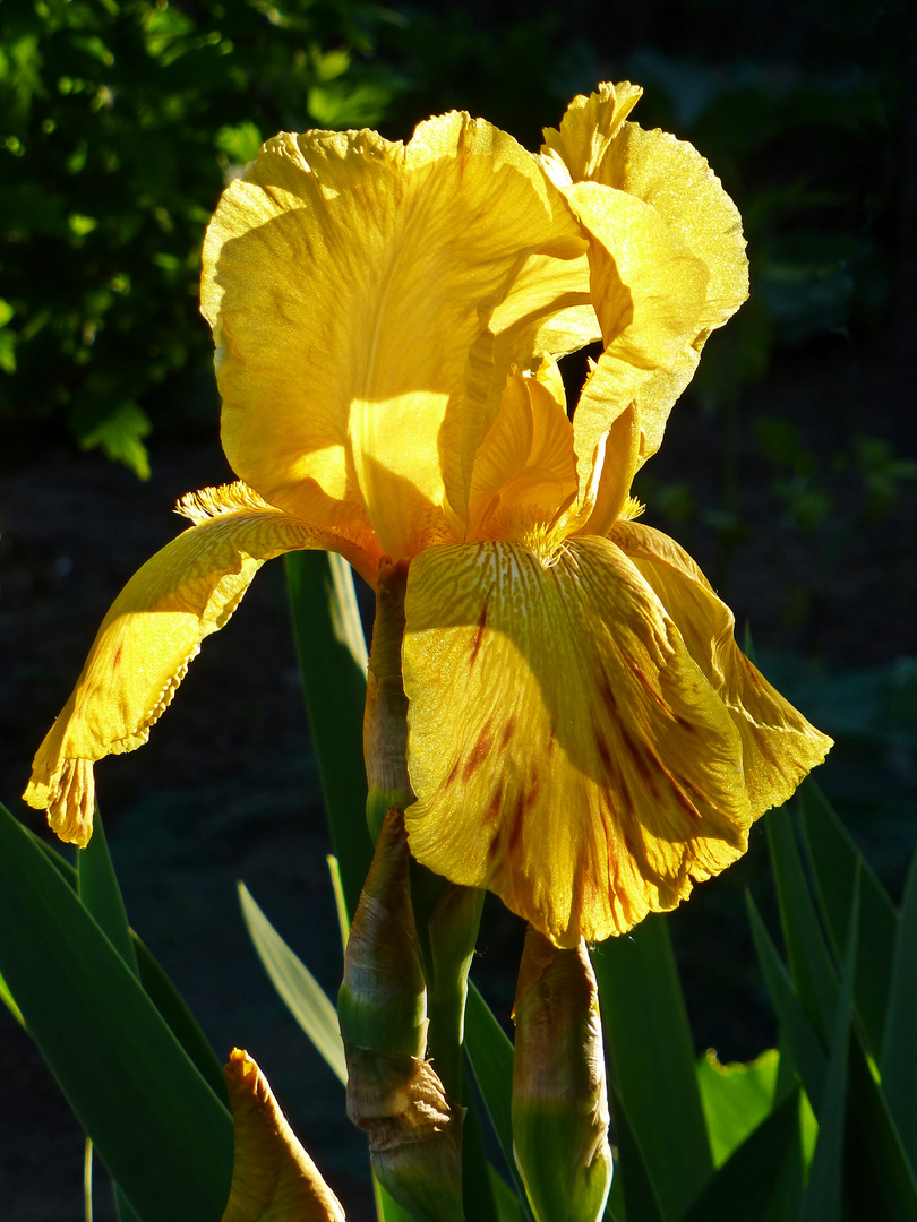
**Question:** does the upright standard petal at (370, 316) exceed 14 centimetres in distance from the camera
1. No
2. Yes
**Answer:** 2. Yes

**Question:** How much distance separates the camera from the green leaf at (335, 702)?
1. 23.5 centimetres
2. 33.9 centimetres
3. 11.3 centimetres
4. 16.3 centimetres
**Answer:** 2. 33.9 centimetres

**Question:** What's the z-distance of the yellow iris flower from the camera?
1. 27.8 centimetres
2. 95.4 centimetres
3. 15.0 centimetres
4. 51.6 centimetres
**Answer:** 1. 27.8 centimetres

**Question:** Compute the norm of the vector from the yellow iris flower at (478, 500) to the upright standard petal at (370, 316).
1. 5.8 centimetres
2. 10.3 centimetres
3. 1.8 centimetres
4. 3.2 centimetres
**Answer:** 4. 3.2 centimetres

